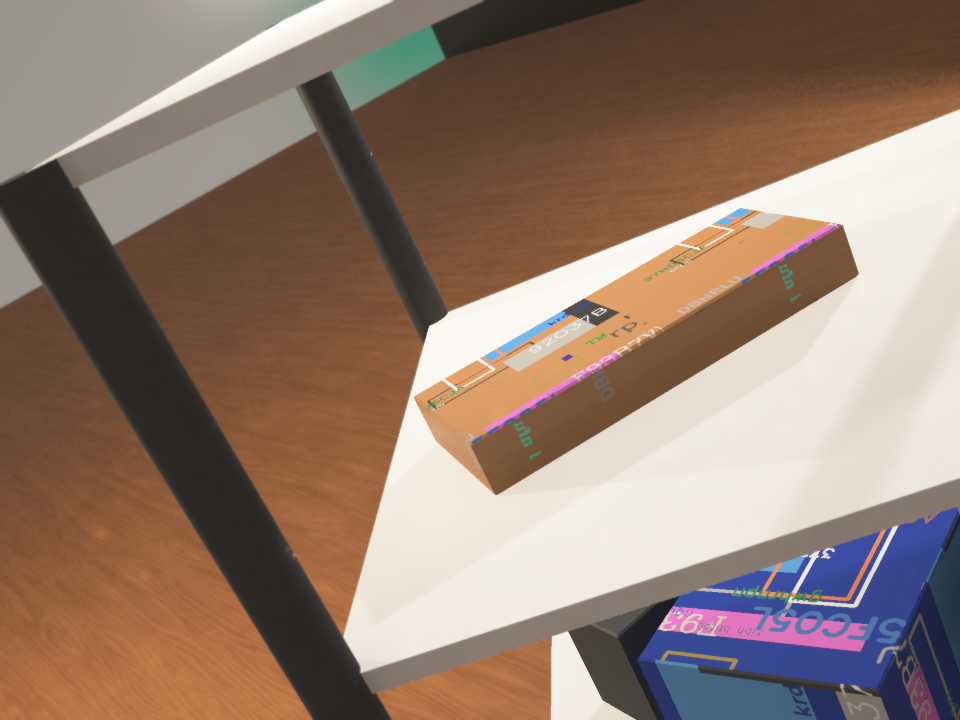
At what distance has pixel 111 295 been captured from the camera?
0.257m

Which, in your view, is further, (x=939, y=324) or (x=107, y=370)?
(x=939, y=324)

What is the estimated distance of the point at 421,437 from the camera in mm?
425

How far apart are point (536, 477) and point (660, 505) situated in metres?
0.055

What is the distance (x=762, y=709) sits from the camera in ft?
1.247

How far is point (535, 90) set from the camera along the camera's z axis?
12.489ft

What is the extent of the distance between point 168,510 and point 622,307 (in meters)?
1.533

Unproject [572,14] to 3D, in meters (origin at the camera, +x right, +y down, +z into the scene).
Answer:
(0.401, -1.499, 4.925)

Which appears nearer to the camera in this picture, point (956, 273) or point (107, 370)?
point (107, 370)

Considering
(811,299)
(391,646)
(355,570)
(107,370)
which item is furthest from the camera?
(355,570)

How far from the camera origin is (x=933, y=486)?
0.270 m

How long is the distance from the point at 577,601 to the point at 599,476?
6.0 centimetres

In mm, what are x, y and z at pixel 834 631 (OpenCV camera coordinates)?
(117, 90, 374)

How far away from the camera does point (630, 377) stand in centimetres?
36.5

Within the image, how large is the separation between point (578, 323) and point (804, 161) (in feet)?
5.617

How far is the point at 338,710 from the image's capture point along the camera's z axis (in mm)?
298

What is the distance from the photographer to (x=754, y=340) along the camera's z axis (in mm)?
378

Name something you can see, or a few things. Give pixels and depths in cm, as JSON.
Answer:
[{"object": "box", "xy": [632, 342], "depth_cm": 36.7}]
